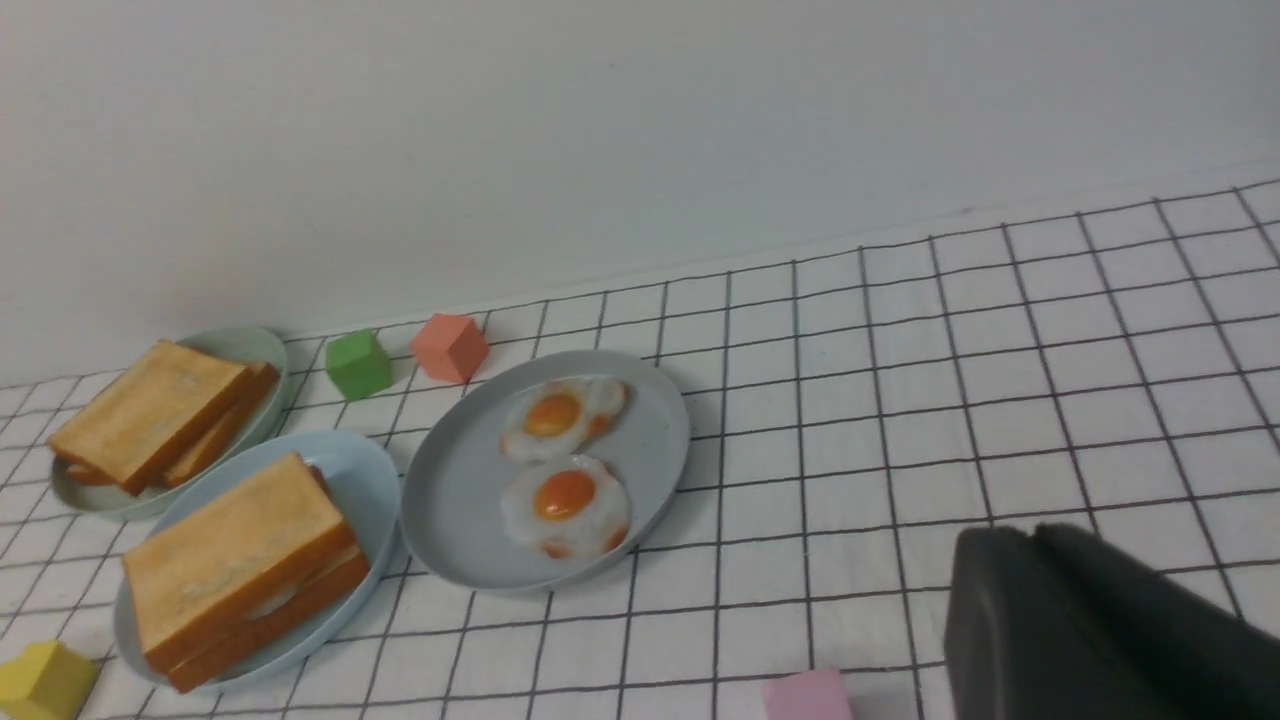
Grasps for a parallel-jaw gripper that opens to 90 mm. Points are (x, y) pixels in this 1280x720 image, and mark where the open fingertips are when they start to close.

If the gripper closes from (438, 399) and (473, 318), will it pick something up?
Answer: Yes

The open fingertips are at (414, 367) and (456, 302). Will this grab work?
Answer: No

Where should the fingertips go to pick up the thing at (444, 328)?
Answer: [[407, 366], [503, 346]]

